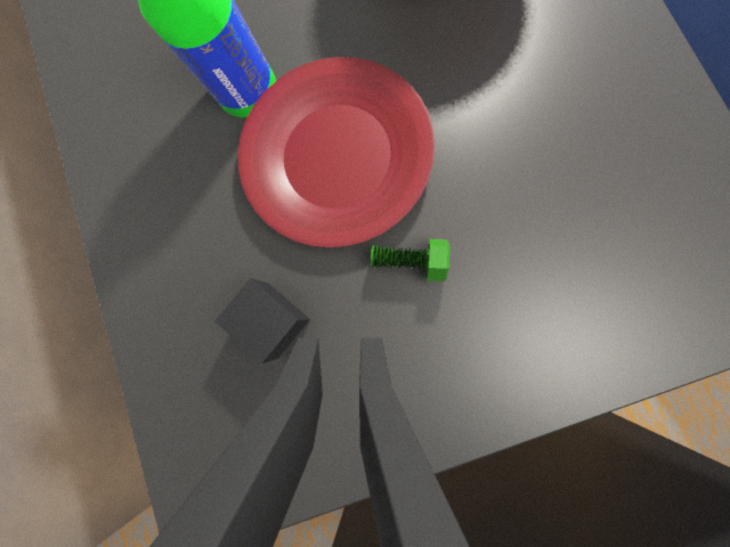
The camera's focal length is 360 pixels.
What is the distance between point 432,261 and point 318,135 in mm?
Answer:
Around 166 mm
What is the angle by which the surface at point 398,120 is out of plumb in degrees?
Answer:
Around 69 deg
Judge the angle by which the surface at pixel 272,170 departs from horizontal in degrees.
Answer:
Around 23 deg
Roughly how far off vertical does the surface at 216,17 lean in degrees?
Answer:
Around 0 deg
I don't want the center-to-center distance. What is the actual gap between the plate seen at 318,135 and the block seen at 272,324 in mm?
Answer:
Around 45 mm
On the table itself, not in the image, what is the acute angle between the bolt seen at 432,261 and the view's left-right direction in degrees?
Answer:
Around 4 deg
